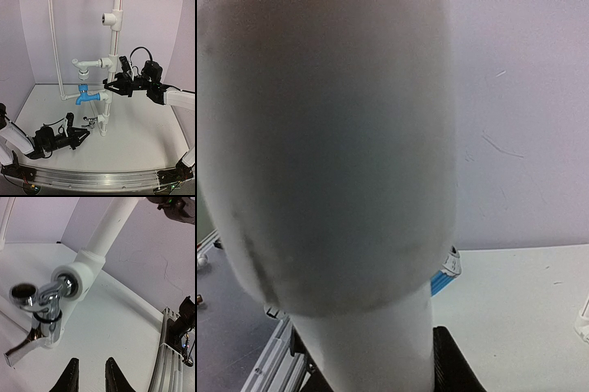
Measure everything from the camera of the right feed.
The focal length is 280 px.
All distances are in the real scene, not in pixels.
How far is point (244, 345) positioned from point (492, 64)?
0.805m

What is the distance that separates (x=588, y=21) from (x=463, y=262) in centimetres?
69.7

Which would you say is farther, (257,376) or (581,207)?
(581,207)

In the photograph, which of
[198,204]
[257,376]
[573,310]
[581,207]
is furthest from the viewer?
[198,204]

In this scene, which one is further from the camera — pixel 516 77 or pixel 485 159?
pixel 485 159

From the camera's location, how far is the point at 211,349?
1.427 ft

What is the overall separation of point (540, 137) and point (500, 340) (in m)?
0.474

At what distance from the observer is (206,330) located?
0.479 metres

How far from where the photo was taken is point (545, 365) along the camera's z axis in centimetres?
37.6

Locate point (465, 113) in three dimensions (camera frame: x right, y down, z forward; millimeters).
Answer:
(171, -194, 626)

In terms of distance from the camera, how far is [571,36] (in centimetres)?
50.5

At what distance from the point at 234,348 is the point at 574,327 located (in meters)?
0.678

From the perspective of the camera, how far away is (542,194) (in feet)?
2.214

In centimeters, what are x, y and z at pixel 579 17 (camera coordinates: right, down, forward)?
(44.8, -43.0, 47.9)

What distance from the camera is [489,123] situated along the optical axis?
0.627 m

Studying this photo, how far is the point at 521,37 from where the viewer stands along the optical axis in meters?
0.532

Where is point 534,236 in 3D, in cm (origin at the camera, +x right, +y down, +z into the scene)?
(40.1, 11.4, 72.4)

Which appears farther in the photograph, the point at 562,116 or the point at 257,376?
the point at 562,116

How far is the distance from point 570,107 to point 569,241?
0.390 metres

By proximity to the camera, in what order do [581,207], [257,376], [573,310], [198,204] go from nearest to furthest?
[257,376]
[573,310]
[581,207]
[198,204]

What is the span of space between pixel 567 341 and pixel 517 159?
43.4cm

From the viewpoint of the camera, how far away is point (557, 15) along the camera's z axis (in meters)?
0.491

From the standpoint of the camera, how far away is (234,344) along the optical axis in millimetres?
455
